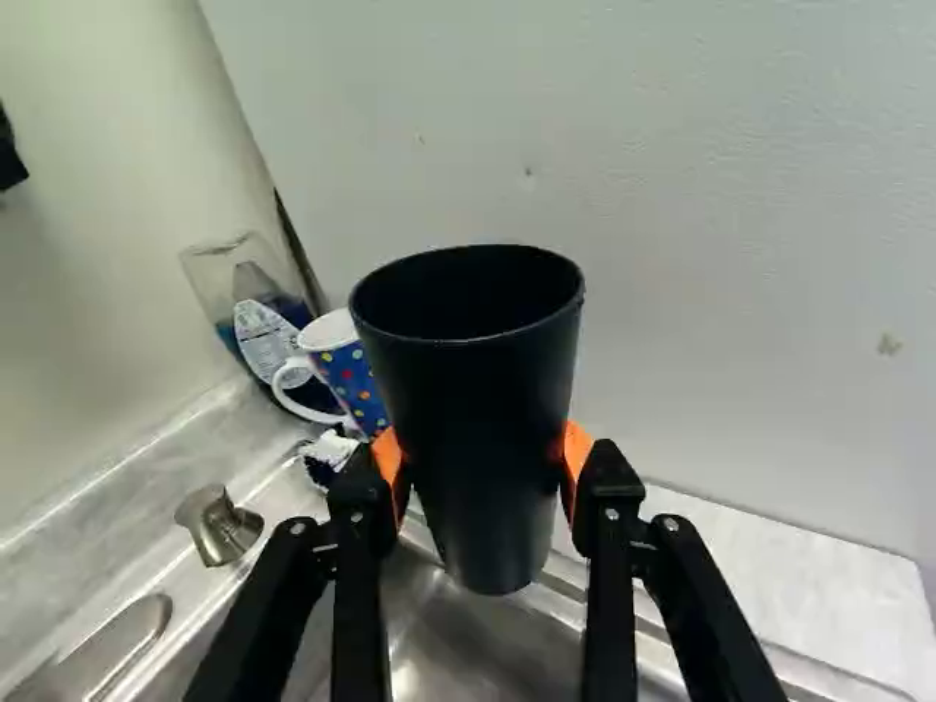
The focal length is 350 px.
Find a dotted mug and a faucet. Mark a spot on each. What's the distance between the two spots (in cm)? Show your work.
Dotted mug: at (332, 357), depth ~ 33.2 cm
Faucet: at (225, 530), depth ~ 32.1 cm
Gap across the image ~ 18.5 cm
Depth gap = 33.2 - 32.1 = 1.1 cm
Straight-line distance = sqrt(gap across the image**2 + depth gap**2) = sqrt(18.5**2 + 1.1**2) = 18.5 cm
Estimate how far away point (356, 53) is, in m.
0.238
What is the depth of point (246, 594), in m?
0.099
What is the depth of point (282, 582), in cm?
10.3
